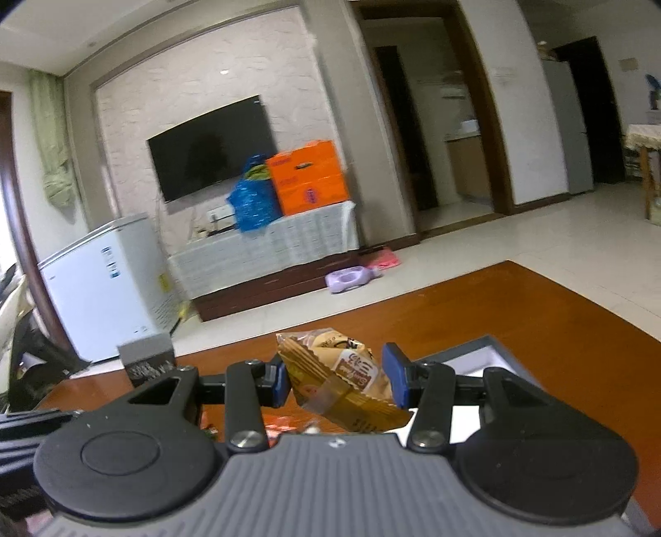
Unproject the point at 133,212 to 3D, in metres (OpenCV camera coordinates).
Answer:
(-1.785, -0.561, 2.264)

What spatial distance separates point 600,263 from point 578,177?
6.595 ft

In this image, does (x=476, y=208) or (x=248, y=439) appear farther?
(x=476, y=208)

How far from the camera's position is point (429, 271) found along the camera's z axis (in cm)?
195.6

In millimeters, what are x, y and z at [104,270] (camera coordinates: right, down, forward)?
(-1591, -33, 1690)

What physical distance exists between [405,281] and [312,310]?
1.995 feet

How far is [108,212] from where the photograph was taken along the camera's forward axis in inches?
86.89

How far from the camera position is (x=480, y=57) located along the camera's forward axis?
2.103 m

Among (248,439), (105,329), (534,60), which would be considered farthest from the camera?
(534,60)

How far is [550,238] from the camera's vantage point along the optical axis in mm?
1858

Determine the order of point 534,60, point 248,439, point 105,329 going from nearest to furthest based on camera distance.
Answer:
1. point 248,439
2. point 105,329
3. point 534,60

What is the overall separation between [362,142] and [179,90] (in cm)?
161.9

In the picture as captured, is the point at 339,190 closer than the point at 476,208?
Yes

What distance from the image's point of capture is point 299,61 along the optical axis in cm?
204.4

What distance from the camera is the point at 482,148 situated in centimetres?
263.9

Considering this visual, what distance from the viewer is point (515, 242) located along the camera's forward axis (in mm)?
1982

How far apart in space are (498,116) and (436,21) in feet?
7.082

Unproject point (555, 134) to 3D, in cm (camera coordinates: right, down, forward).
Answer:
(232.8, -148.9, 238.7)

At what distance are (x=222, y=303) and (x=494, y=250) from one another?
6.527 feet

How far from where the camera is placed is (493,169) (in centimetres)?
261.1

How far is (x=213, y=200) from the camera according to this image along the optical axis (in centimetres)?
233.4

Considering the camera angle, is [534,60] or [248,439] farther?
[534,60]

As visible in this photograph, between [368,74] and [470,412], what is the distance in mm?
2525
